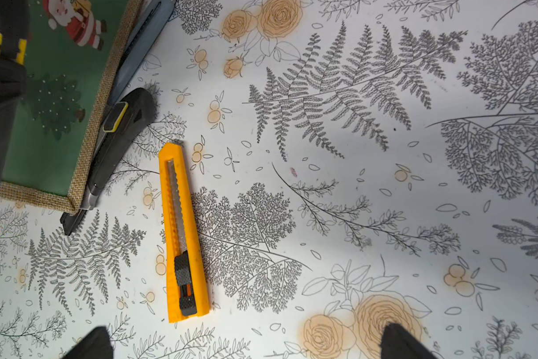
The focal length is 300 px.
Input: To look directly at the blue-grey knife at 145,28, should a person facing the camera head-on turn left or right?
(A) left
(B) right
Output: (B)
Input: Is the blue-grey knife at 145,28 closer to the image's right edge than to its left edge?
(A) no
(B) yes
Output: (A)
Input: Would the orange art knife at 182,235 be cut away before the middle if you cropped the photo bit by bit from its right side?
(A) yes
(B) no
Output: (B)
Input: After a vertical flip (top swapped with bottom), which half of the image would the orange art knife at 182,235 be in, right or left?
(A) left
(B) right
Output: (A)
